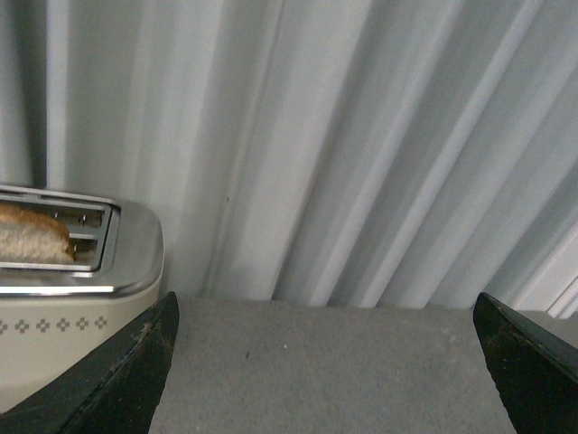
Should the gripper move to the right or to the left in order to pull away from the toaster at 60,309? right
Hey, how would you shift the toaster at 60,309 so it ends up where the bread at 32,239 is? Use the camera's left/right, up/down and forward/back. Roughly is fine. 20 millimeters left, then 56 millimeters up, then 3 millimeters back
